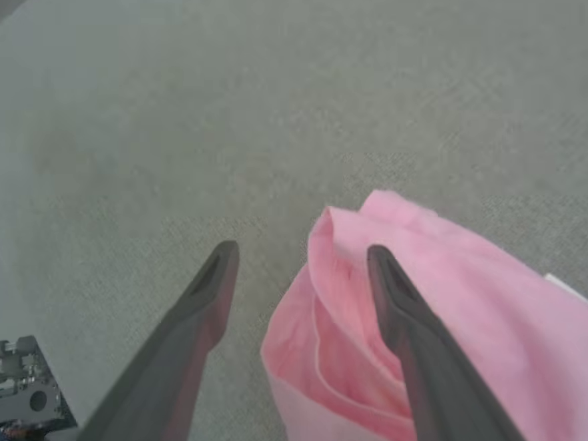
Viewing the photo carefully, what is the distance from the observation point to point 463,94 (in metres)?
0.212

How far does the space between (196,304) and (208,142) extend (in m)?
0.168

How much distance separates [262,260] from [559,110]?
20.4 centimetres

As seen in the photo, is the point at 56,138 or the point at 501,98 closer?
the point at 501,98

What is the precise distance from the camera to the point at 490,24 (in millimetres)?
232

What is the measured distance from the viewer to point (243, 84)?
0.783 feet

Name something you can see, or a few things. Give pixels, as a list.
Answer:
- pink garment (495, 342)

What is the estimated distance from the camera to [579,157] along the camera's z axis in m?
0.188

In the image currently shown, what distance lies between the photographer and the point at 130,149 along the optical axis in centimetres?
23.9

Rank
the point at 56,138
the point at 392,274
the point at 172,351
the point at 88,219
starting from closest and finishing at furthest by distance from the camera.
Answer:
1. the point at 172,351
2. the point at 392,274
3. the point at 88,219
4. the point at 56,138

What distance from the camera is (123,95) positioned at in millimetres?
257

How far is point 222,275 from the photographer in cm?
9.1

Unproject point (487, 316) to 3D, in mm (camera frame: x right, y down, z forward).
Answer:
(80, 40, 137)

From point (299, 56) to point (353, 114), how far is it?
6.5cm

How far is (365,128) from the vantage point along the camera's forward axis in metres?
0.212

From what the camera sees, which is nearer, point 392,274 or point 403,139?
point 392,274

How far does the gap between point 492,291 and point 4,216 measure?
1.084 feet

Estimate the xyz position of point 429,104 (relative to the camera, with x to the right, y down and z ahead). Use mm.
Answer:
(87, -75, 212)
